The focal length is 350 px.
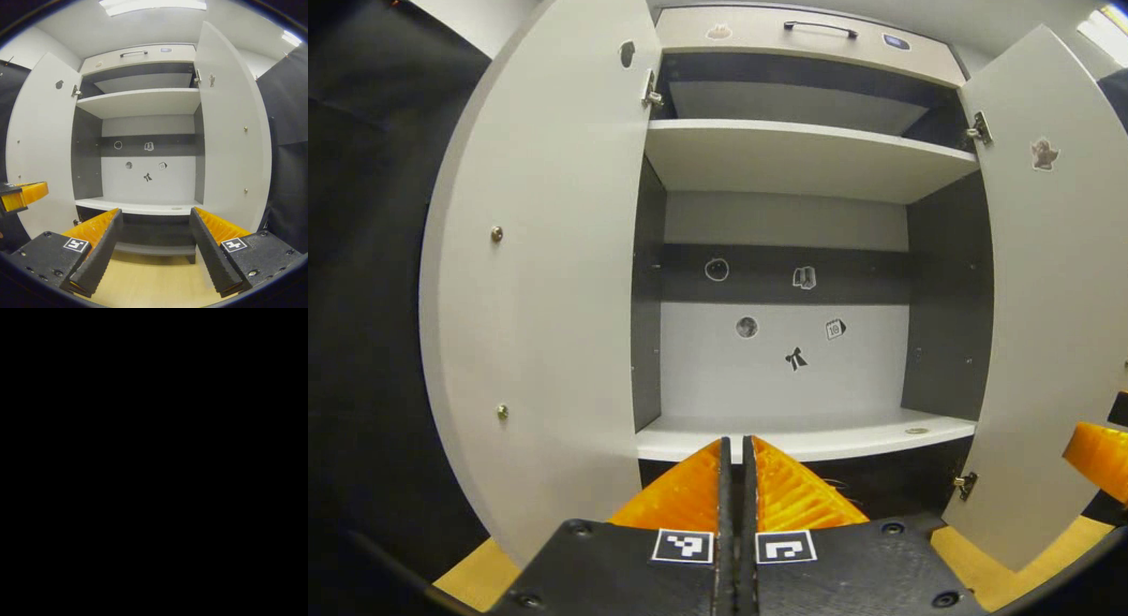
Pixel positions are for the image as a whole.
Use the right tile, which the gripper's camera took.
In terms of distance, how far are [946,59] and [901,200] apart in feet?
1.02

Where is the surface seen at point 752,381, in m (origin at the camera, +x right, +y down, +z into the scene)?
(0.057, 0.142, 0.568)

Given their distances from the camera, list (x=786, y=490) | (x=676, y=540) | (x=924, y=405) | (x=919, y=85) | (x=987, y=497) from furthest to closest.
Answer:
(x=924, y=405), (x=919, y=85), (x=987, y=497), (x=786, y=490), (x=676, y=540)

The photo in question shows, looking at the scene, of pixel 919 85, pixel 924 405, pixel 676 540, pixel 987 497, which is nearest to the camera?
pixel 676 540

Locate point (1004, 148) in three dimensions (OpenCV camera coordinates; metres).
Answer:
(0.331, -0.209, 0.253)

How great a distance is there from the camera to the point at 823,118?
483 millimetres

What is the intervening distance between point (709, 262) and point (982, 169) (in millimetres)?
448

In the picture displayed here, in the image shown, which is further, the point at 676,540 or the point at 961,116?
the point at 961,116

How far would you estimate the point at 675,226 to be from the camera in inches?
22.19

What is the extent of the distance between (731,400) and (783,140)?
0.46 metres

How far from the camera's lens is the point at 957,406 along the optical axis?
38.7cm

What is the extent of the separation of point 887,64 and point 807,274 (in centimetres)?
40.2

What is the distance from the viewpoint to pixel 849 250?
0.57 metres

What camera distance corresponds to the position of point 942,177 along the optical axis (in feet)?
1.26

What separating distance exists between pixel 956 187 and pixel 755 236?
1.130ft

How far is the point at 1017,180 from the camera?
0.25m

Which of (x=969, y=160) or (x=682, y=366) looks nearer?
(x=969, y=160)

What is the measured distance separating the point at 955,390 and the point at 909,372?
14.0 centimetres

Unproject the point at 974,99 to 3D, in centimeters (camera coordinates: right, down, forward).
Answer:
(33.6, -31.3, 27.4)

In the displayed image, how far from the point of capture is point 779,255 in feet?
1.86

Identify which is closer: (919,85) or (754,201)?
(919,85)

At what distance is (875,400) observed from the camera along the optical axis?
0.57 meters

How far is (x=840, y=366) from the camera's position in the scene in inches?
22.36
